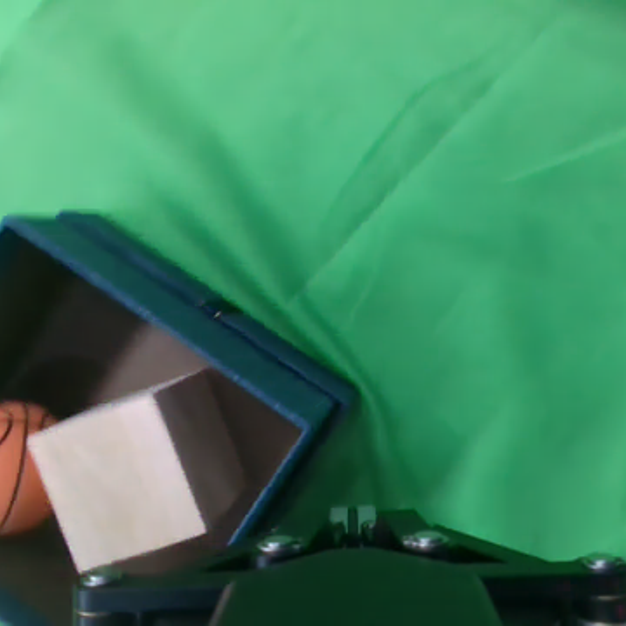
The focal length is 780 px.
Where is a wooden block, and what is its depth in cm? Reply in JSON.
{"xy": [139, 466], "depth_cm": 31.5}
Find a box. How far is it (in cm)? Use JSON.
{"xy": [86, 322], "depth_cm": 37.8}
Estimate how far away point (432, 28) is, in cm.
34.7
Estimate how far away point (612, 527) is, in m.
0.354
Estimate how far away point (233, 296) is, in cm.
36.9
